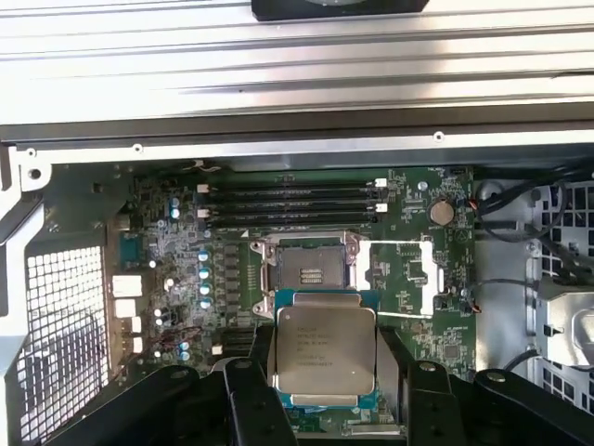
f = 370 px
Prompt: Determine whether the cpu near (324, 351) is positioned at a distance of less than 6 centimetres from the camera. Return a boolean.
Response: False

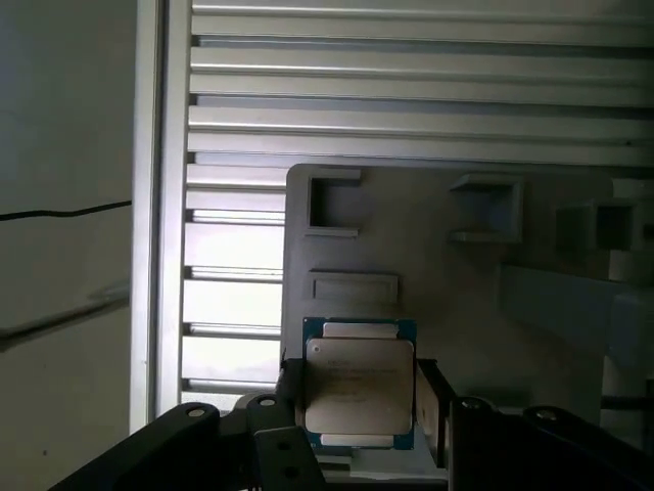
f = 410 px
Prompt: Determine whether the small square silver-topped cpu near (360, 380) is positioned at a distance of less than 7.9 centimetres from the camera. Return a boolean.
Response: False

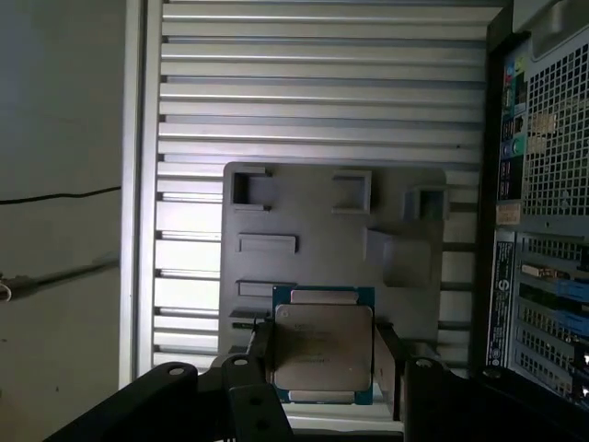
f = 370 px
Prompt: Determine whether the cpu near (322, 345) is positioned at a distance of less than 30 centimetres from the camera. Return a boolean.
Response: True

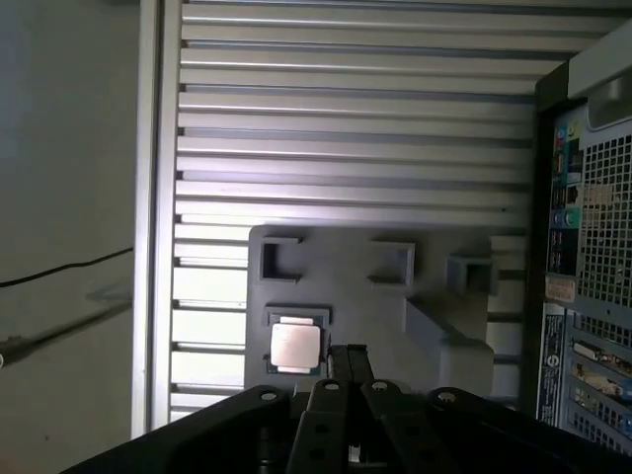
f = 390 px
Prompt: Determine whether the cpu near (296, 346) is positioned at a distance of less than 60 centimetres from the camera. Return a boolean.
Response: True

